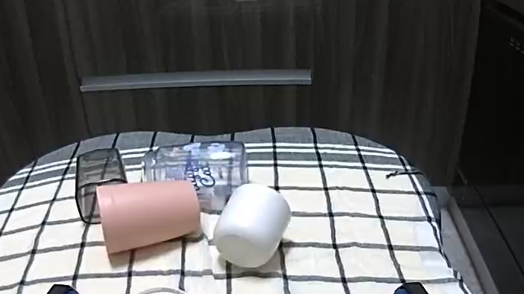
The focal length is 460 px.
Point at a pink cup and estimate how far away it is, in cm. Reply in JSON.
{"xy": [139, 215], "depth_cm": 46.0}
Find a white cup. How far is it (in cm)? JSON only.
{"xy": [251, 225], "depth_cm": 43.1}
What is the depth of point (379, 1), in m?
0.956
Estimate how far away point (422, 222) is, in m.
0.496
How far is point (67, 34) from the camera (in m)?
1.051
